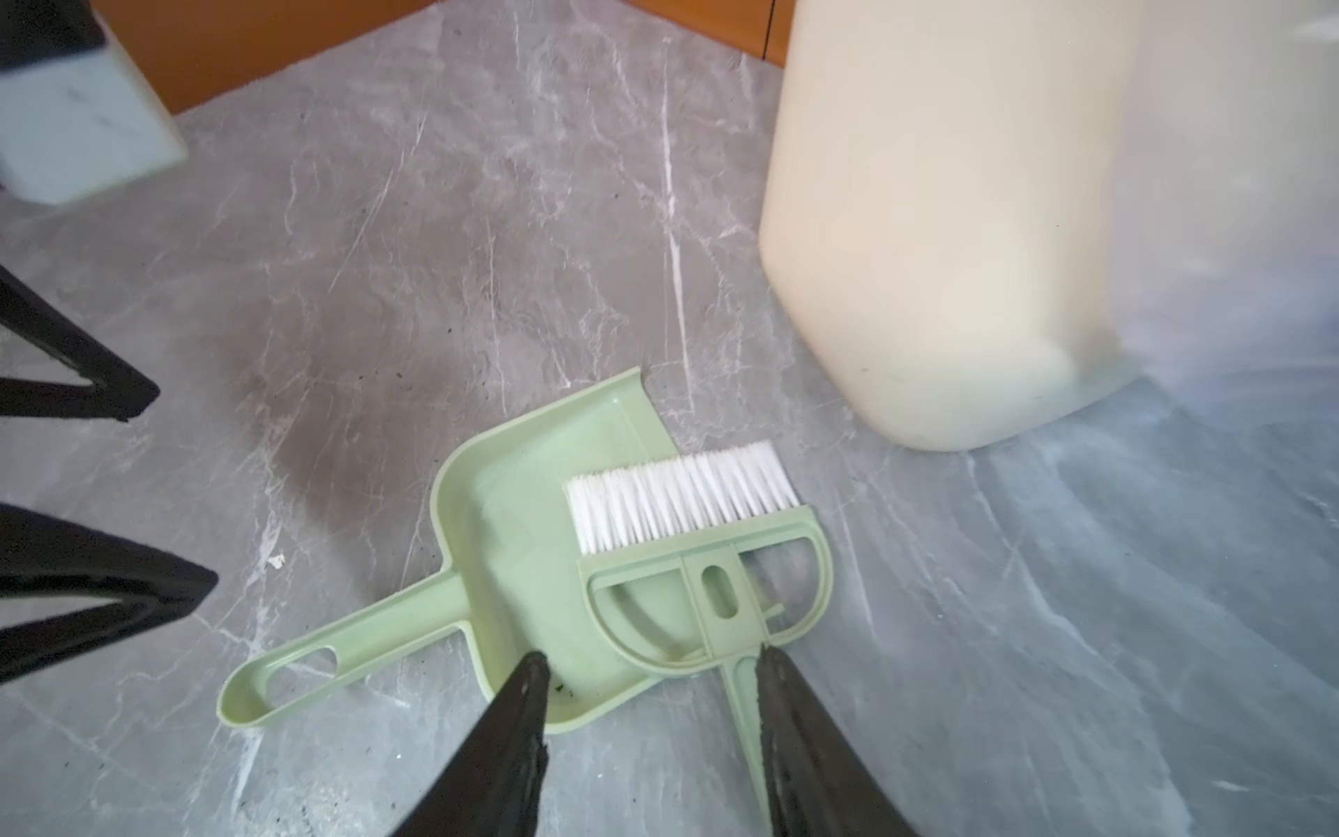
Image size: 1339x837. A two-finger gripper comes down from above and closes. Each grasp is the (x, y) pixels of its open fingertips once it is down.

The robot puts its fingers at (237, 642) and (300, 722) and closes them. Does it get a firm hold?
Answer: No

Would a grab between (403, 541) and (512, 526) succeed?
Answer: Yes

